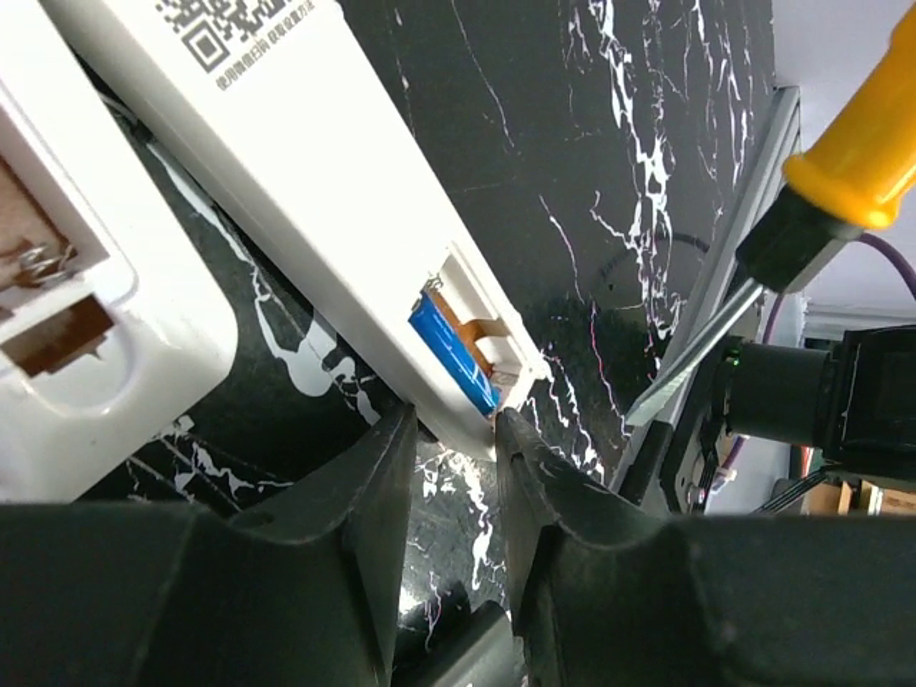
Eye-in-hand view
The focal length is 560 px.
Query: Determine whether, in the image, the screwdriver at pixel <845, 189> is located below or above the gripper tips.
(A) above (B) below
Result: (A) above
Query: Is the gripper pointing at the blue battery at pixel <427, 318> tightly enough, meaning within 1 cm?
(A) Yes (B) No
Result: (B) No
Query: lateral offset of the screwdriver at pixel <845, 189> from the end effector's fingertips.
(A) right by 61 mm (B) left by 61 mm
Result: (A) right by 61 mm
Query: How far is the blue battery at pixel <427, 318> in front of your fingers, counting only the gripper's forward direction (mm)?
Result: 7 mm.
